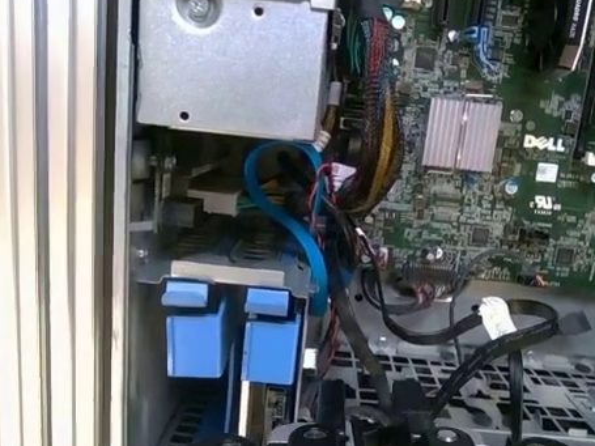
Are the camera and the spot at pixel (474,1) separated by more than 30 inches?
Nope.
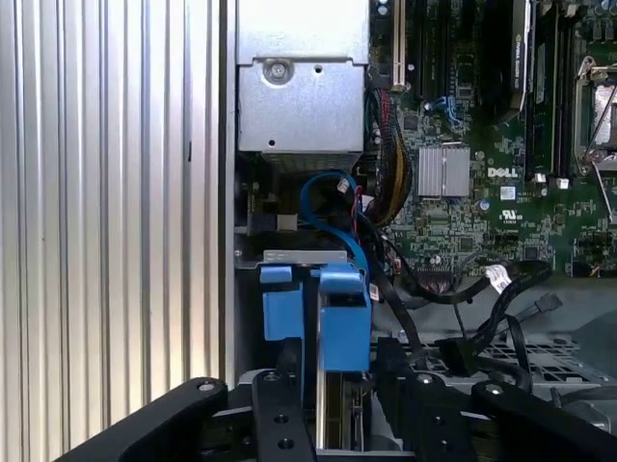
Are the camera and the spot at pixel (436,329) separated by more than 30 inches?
Nope.
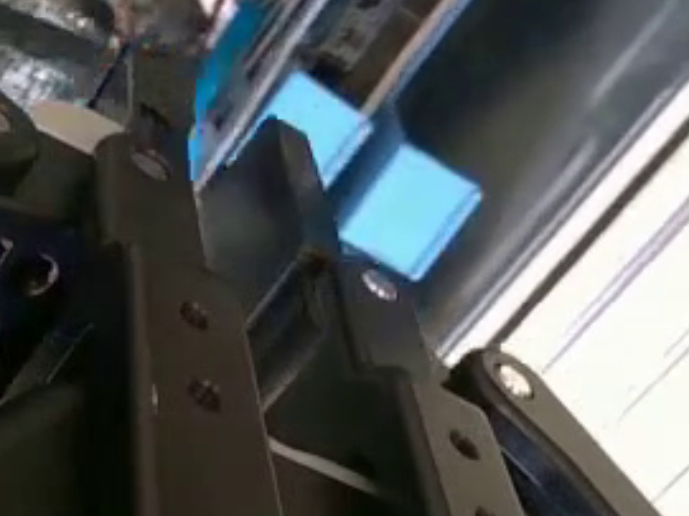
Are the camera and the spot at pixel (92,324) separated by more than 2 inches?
Yep.
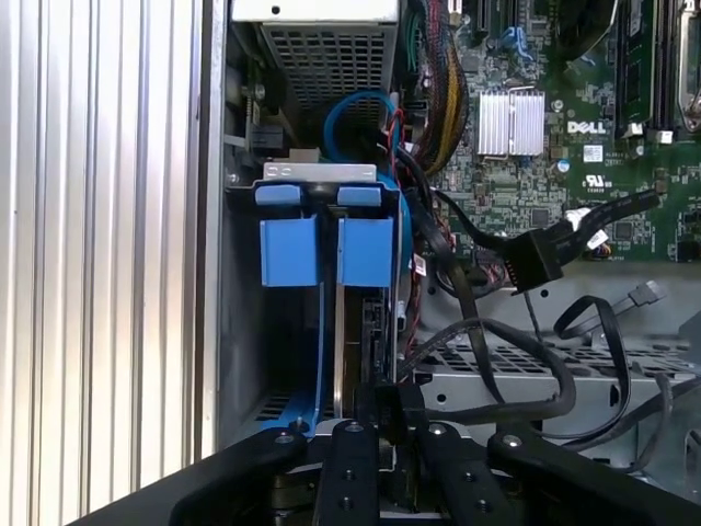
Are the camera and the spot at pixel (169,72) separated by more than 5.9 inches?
Yep.
